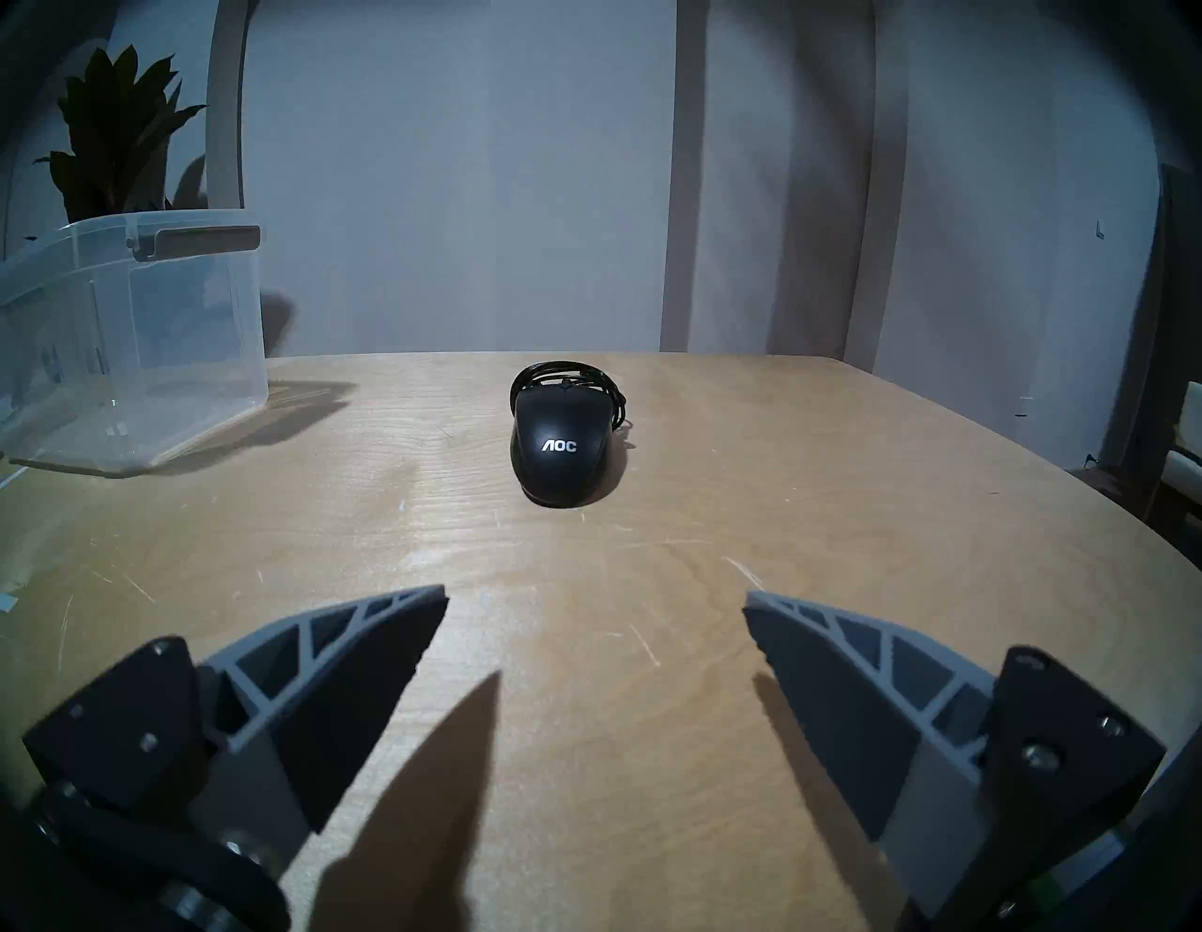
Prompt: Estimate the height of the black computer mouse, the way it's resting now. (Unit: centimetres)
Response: Around 4.4 cm.

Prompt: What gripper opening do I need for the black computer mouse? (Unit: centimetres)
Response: Around 5.3 cm.

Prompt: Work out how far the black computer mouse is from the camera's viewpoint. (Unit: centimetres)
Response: Around 24.6 cm.

